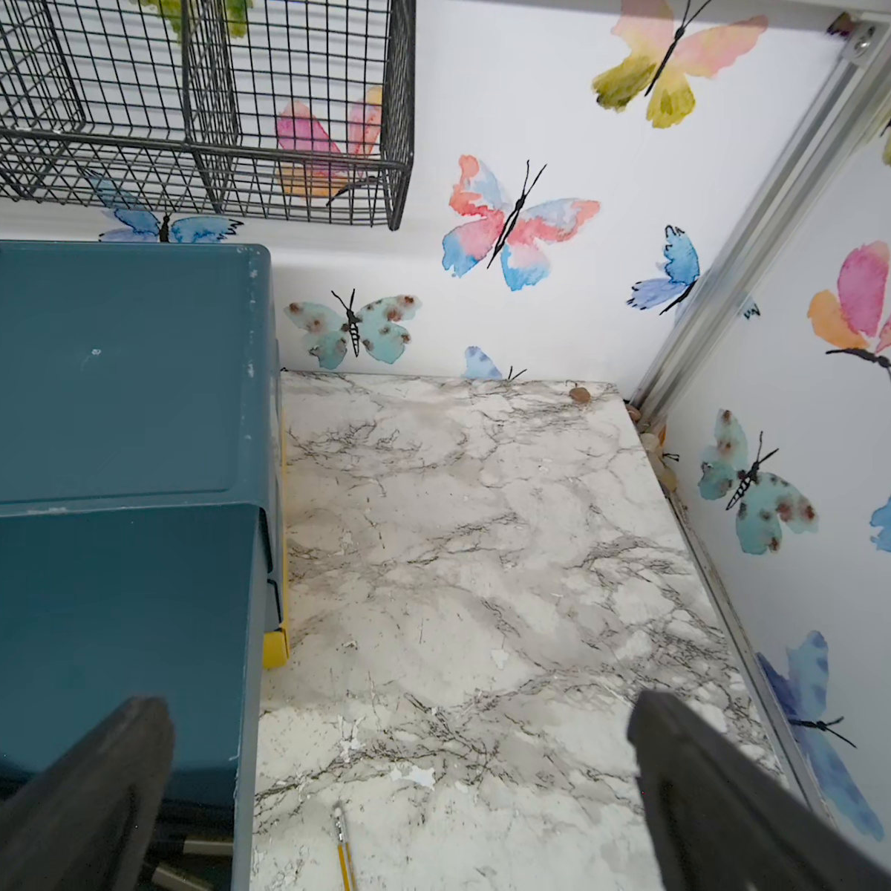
<question>Compute the up-down displacement of the yellow pencil @ (345, 849) from the gripper's pointing axis in the end effector's frame. Answer in millimetres.</question>
<answer>Moving 288 millimeters down aligns it.</answer>
<question>Is the yellow pencil @ (345, 849) leftwards compared to the claw?</question>
<answer>yes</answer>
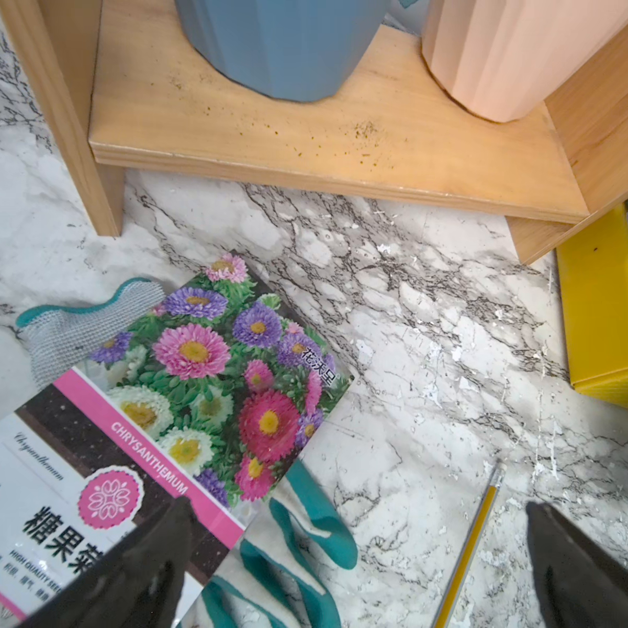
<question>Compute the up-down displacement of the teal glove @ (244, 576) from the gripper's pointing axis in the end effector's frame. Answer in millimetres.</question>
<answer>Moving 86 millimeters down aligns it.</answer>
<question>Is the chrysanthemum seed packet @ (189, 411) leftwards compared to the claw?</question>
<answer>yes</answer>
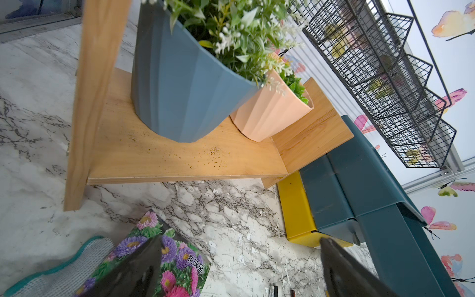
<question>Compute the up-down displacement of the flower seed packet @ (185, 267) from the gripper's pointing axis in the end effector's frame. Answer in millimetres.</question>
<answer>Moving 124 millimeters down aligns it.</answer>
<question>Is the yellow lowest drawer @ (300, 228) leftwards compared to the claw?</question>
<answer>no</answer>
